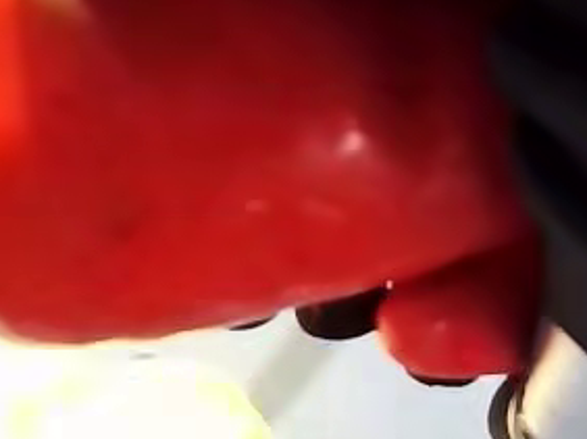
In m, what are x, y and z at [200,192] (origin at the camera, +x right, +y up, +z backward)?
(-0.009, 0.003, -0.070)

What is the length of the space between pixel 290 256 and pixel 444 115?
23mm

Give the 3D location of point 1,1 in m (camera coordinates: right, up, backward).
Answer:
(-0.028, 0.020, -0.073)

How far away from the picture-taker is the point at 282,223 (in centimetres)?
7.2

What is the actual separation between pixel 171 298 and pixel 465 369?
0.044 meters

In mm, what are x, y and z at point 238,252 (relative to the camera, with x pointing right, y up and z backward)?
(-6, -4, -72)

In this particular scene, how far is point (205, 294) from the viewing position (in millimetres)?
74

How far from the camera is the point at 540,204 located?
0.068 m

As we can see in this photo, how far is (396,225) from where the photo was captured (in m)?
0.073

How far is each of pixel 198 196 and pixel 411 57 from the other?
0.089ft

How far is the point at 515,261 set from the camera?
8.5 centimetres

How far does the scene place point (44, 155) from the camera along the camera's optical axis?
0.232 ft

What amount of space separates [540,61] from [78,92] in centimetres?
4.6

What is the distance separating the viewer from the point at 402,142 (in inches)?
2.75

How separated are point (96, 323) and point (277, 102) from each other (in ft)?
0.105

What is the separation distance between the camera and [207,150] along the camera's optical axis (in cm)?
7.0

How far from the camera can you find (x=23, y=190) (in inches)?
2.79
